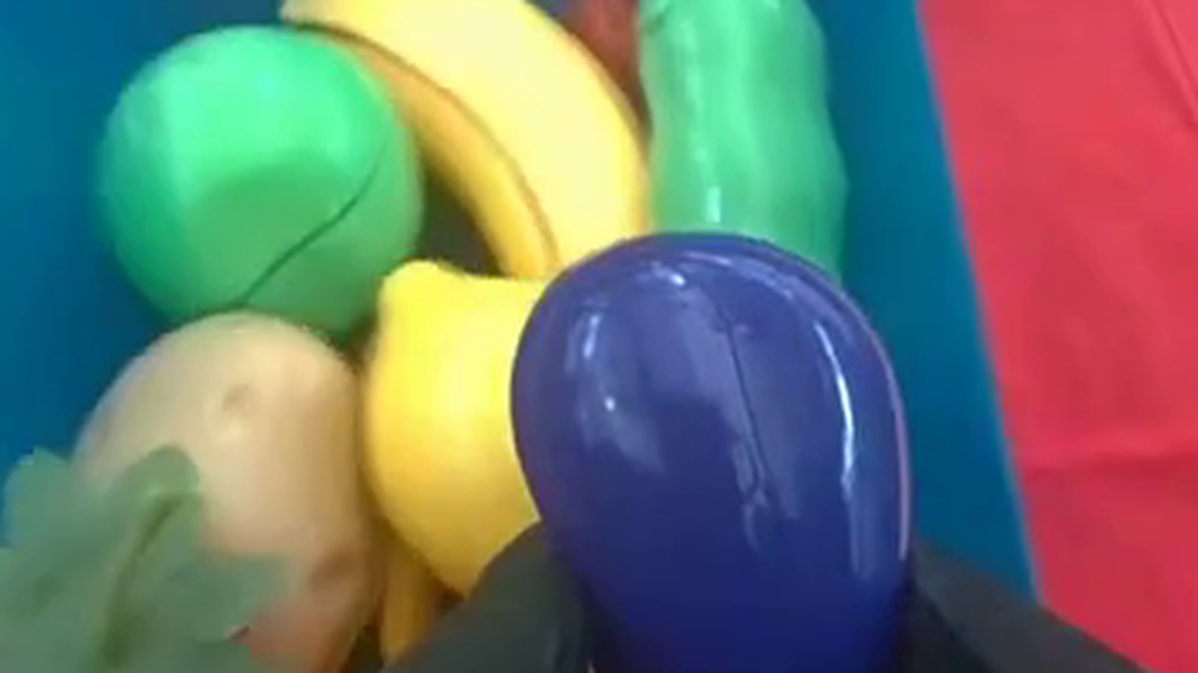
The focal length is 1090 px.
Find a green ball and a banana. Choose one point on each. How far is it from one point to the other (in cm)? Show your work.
Green ball: at (264, 183), depth ≈ 15.7 cm
Banana: at (509, 102), depth ≈ 17.7 cm
Offset in the image plane ≈ 3.8 cm
Depth offset = 17.7 − 15.7 = 2.0 cm
Straight-line distance = √(offset in the image plane² + depth offset²) = √(3.8² + 2.0²) = 4.3 cm
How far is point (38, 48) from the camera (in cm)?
14.8
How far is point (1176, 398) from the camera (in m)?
0.21
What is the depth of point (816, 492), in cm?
9.0
